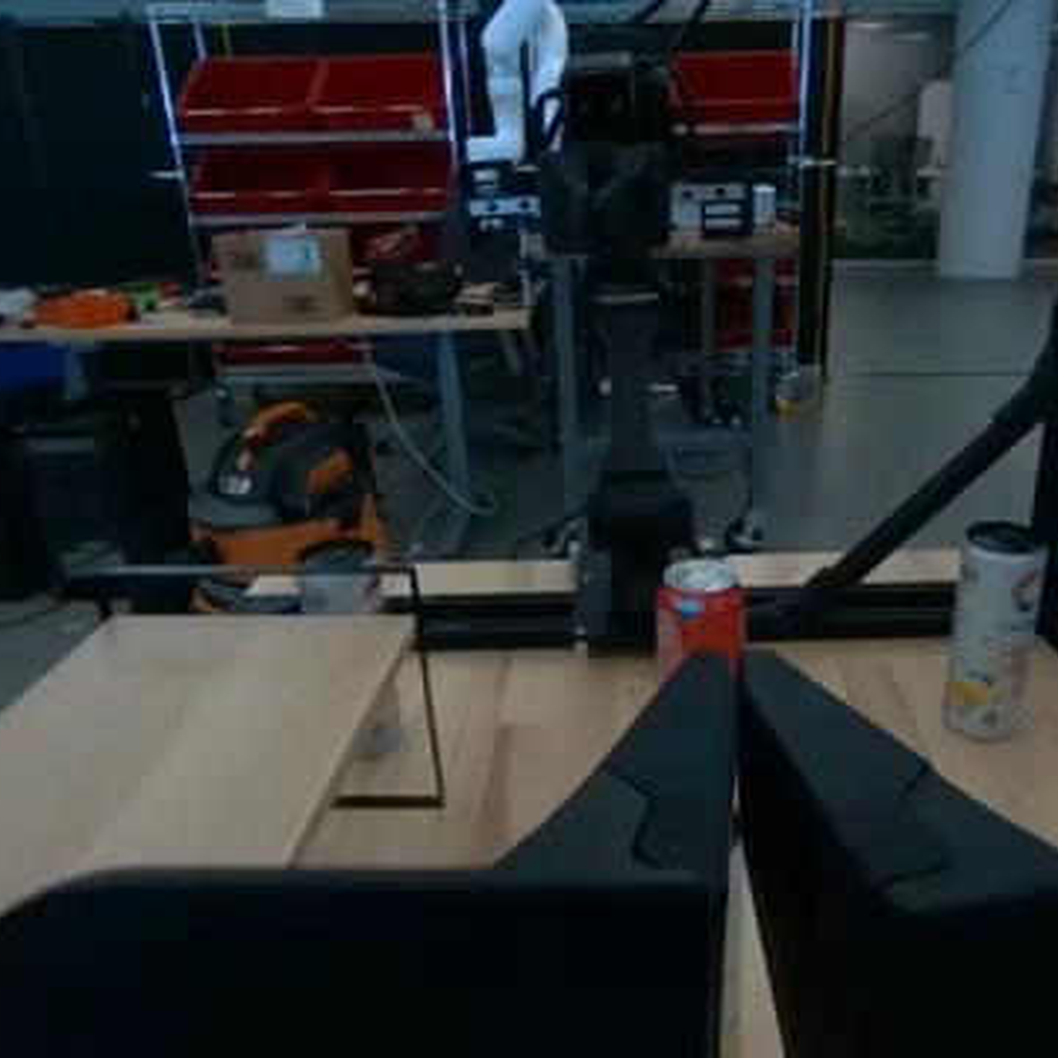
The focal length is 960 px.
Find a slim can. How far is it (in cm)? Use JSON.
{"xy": [1000, 562], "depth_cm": 65.5}
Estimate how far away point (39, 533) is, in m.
2.93
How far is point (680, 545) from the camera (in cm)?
82.3
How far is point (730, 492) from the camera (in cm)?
336.2
